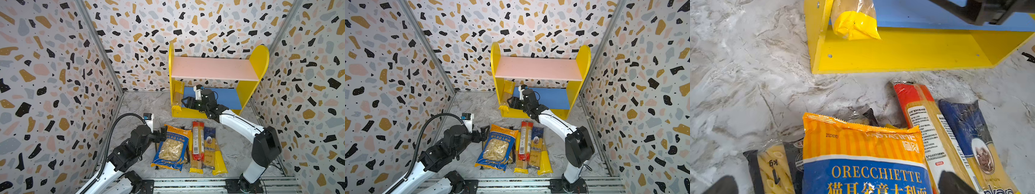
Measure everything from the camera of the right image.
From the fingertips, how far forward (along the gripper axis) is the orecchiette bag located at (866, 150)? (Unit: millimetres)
125 millimetres.
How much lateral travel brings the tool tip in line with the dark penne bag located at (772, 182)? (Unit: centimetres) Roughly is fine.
Left: 9 centimetres.
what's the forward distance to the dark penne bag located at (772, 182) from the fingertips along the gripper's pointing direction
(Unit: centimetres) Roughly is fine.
12 centimetres.
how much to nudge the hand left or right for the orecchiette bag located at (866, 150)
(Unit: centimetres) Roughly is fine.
Right: 4 centimetres.
